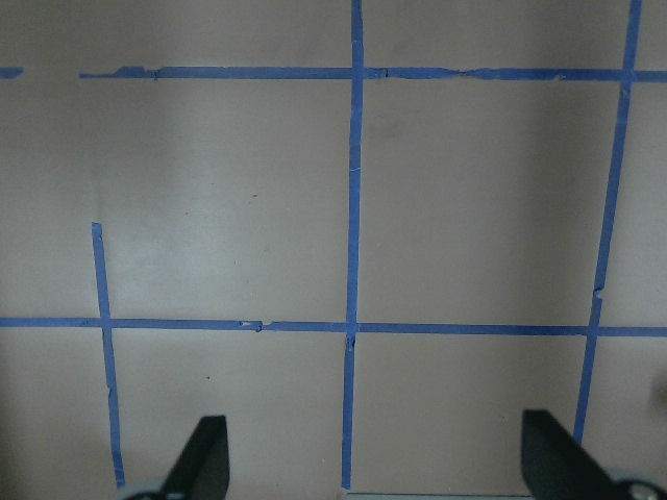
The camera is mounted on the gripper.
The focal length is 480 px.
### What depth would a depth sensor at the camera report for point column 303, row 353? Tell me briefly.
Looks like 49.0 cm.

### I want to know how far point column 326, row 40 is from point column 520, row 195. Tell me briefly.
~22.5 cm

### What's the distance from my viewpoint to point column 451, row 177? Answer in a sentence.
I'd estimate 44.9 cm.

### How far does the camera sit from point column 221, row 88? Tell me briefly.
Depth: 43.6 cm.

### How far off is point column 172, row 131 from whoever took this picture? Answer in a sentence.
I'd estimate 44.5 cm.

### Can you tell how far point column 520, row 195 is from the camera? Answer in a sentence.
That's 45.1 cm.

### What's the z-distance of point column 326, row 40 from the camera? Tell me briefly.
42.5 cm or so.

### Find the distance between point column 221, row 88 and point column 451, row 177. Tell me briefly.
About 22.5 cm, straight-line.

